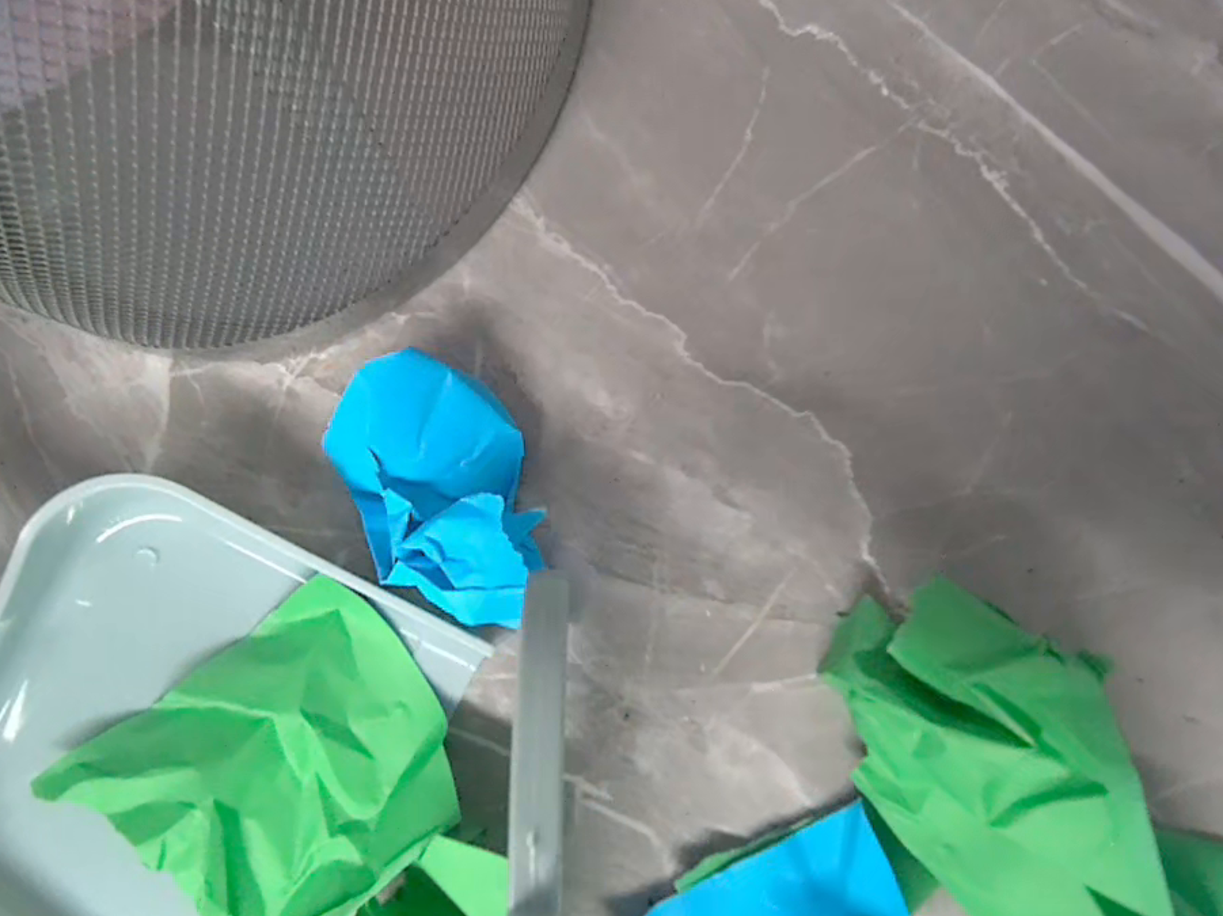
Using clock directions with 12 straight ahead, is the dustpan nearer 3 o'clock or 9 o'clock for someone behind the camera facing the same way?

9 o'clock

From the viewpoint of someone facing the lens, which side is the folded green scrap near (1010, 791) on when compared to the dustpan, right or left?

left

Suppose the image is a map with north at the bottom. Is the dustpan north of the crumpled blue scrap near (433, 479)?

yes

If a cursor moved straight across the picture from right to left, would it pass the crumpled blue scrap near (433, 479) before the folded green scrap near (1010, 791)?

no

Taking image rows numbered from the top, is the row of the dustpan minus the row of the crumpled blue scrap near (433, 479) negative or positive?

positive

